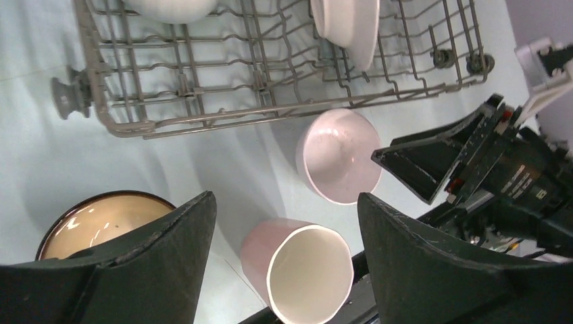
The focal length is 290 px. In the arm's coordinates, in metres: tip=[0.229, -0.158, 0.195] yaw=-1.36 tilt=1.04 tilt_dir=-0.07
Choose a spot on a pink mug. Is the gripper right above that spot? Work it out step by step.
Pink mug: at (295, 252)
Going straight down, the gripper lands at: (214, 194)
Error right in the image: about 0.081 m
Error up in the image: about -0.064 m
Image right, in the arm's axes = (cos(yaw), sin(yaw)) = (cos(-1.36), sin(-1.36)) = (0.209, -0.978)
Image up, in the arm's axes = (-sin(yaw), cos(yaw)) = (0.978, 0.209)
Move = error right * image right + error up * image up = 0.081 * (0.209, -0.978) + (-0.064) * (0.978, 0.209) = (-0.046, -0.093) m
New position = tip + move = (0.229, -0.158) + (-0.046, -0.093) = (0.183, -0.251) m
Length of the move = sqrt((-0.046)^2 + (-0.093)^2) = 0.104 m
Lined up (within 0.02 m)? 0.104 >= 0.02, so no
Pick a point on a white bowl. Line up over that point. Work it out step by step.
White bowl: at (339, 172)
Going straight down, the gripper lands at: (214, 194)
Error right in the image: about 0.159 m
Error up in the image: about 0.026 m
Image right, in the arm's axes = (cos(yaw), sin(yaw)) = (cos(-1.36), sin(-1.36)) = (0.209, -0.978)
Image up, in the arm's axes = (-sin(yaw), cos(yaw)) = (0.978, 0.209)
Move = error right * image right + error up * image up = 0.159 * (0.209, -0.978) + 0.026 * (0.978, 0.209) = (0.059, -0.150) m
New position = tip + move = (0.229, -0.158) + (0.059, -0.150) = (0.288, -0.308) m
Length of the move = sqrt(0.059^2 + (-0.150)^2) = 0.161 m
Lined up before moving (within 0.02 m)? 0.161 >= 0.02, so no
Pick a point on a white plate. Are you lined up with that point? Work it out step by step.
White plate: at (346, 18)
Going straight down, the gripper lands at: (214, 194)
Error right in the image: about 0.094 m
Error up in the image: about 0.160 m
Image right, in the arm's axes = (cos(yaw), sin(yaw)) = (cos(-1.36), sin(-1.36)) = (0.209, -0.978)
Image up, in the arm's axes = (-sin(yaw), cos(yaw)) = (0.978, 0.209)
Move = error right * image right + error up * image up = 0.094 * (0.209, -0.978) + 0.160 * (0.978, 0.209) = (0.176, -0.058) m
New position = tip + move = (0.229, -0.158) + (0.176, -0.058) = (0.405, -0.216) m
Length of the move = sqrt(0.176^2 + (-0.058)^2) = 0.185 m
Lined up (within 0.02 m)? 0.185 >= 0.02, so no
